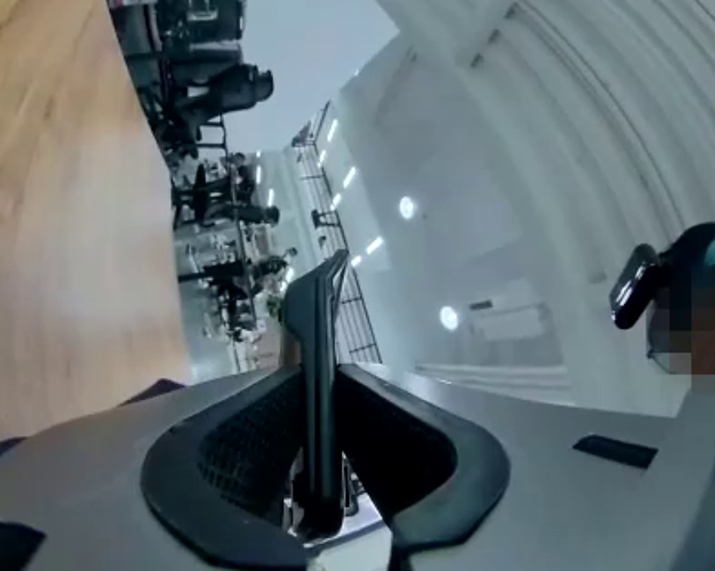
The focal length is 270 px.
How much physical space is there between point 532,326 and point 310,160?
6176 mm

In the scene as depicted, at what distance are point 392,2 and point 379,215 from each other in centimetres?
515.5

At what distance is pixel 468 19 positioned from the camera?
4.887ft

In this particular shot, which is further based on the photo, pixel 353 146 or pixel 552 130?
pixel 353 146

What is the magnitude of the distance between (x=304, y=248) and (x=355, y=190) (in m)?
2.15

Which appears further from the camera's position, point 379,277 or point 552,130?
point 379,277

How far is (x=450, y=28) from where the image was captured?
5.443 ft

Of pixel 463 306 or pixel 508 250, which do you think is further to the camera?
pixel 463 306

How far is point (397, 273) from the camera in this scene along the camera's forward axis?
713.3cm

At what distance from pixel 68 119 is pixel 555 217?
2092 mm

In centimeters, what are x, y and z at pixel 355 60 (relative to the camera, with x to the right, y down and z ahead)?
(8.1, -330.2, 325.5)

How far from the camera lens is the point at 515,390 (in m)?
4.72

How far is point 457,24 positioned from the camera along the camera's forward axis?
1.59m

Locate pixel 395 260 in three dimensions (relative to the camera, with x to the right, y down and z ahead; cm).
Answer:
(97.3, -60.9, 701.0)

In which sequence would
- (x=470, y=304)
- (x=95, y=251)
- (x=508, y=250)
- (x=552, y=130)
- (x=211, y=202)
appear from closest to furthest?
(x=95, y=251) → (x=552, y=130) → (x=211, y=202) → (x=508, y=250) → (x=470, y=304)

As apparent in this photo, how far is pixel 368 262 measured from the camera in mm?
7000

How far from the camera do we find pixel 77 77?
0.21 meters

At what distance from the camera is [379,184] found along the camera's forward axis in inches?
265.12

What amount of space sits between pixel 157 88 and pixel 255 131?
279.0 centimetres

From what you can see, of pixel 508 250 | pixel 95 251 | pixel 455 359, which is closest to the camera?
pixel 95 251

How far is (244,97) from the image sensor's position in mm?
1534

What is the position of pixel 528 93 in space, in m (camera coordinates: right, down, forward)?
(1.198, -1.200, 1.440)

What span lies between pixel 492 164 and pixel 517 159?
0.606ft
